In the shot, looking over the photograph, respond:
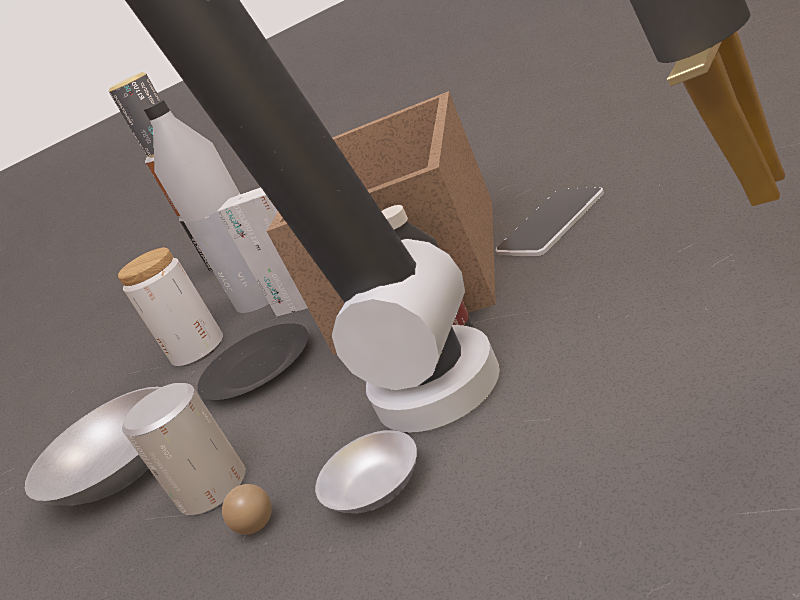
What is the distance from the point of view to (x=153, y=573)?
2.284ft

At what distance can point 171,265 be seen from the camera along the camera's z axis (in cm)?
101.8

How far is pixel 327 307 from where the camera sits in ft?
2.891

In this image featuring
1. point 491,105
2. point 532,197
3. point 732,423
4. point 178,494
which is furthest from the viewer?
point 491,105

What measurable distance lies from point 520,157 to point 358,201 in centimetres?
62.9

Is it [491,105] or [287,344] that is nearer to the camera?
[287,344]

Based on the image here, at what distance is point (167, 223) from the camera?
181.5cm

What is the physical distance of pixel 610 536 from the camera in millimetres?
525

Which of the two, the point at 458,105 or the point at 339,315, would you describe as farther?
the point at 458,105

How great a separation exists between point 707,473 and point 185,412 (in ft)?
1.447

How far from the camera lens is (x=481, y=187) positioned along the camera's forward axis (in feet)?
3.467

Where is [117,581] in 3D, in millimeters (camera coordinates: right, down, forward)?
(-257, 256, 708)

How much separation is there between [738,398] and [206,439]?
0.459 meters

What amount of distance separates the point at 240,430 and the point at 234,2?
450 millimetres

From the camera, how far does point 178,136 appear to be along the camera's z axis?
1037 millimetres

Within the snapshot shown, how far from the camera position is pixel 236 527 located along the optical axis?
0.667 meters

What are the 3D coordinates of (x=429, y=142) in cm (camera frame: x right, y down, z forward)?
(4.1, -21.7, 107.2)
